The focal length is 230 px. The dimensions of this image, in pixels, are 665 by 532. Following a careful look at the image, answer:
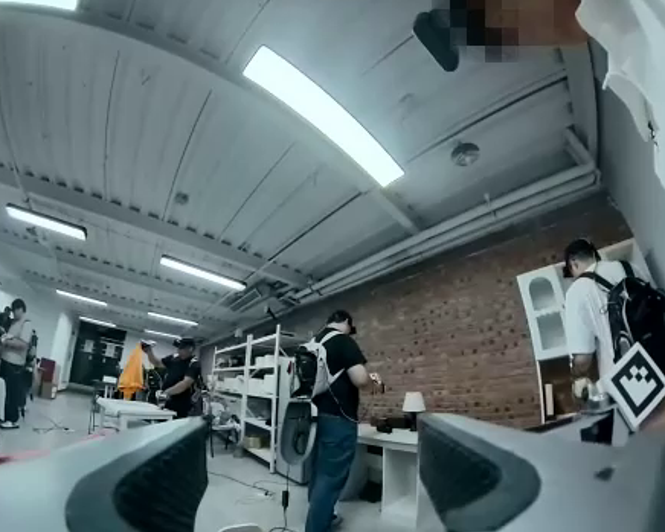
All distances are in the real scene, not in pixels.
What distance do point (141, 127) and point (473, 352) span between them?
11.518ft

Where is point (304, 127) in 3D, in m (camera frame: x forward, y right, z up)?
(1.509, -0.180, 0.963)

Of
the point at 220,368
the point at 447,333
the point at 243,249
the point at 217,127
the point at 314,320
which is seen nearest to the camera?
the point at 217,127

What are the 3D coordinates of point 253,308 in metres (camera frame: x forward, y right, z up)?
(4.564, -1.632, -0.864)

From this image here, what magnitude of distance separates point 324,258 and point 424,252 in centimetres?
141.2

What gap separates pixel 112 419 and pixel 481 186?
14.311 feet

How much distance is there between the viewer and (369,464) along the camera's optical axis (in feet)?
6.380

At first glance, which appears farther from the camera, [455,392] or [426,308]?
[426,308]

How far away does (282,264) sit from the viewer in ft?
11.416

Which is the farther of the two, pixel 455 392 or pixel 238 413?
pixel 238 413

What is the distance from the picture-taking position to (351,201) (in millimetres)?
2371

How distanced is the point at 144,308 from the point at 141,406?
12.415ft

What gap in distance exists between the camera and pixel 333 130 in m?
1.349

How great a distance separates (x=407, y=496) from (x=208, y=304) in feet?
15.223

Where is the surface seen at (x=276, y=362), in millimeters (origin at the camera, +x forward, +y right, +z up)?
(2885, -753, -1294)

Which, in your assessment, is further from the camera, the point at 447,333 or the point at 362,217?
the point at 362,217

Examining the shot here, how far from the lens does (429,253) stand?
2539 mm

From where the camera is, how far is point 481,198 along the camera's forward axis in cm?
228.8

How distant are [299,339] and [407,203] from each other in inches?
93.79

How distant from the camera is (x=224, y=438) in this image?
3.274m

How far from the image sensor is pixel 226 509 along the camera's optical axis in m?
1.176

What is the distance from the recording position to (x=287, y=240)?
295.3cm

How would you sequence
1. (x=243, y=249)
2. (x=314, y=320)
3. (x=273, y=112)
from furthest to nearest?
(x=314, y=320)
(x=243, y=249)
(x=273, y=112)
